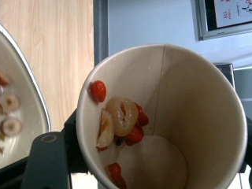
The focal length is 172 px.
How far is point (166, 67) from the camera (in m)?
0.112
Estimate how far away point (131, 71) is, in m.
0.106
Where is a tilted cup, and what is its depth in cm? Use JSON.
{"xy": [160, 118], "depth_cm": 14.8}
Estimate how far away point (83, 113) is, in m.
0.073
